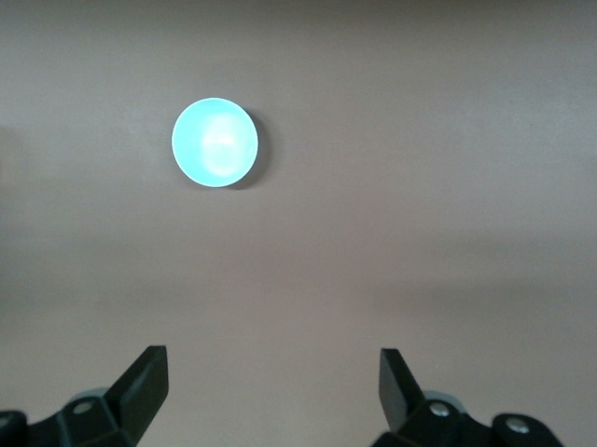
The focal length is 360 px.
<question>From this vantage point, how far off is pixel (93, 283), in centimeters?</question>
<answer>58.5</answer>
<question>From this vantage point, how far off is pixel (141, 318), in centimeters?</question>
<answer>58.8</answer>
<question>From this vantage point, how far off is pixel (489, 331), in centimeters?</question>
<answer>54.9</answer>
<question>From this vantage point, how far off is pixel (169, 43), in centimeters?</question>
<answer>51.9</answer>
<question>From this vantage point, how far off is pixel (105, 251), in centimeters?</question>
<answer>57.5</answer>
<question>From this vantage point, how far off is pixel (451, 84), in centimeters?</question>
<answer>50.0</answer>
